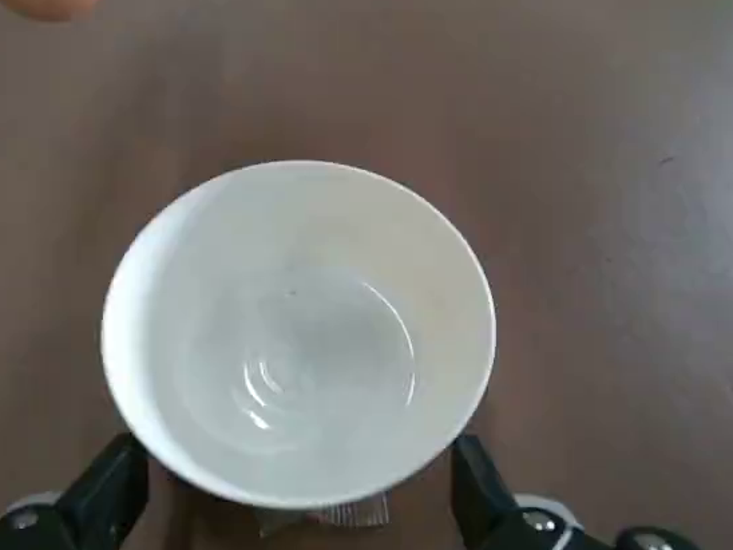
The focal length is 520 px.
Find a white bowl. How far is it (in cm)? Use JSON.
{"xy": [298, 319], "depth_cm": 17.8}
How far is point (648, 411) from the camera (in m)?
0.190
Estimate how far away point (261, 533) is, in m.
0.166
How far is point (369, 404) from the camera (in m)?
0.165
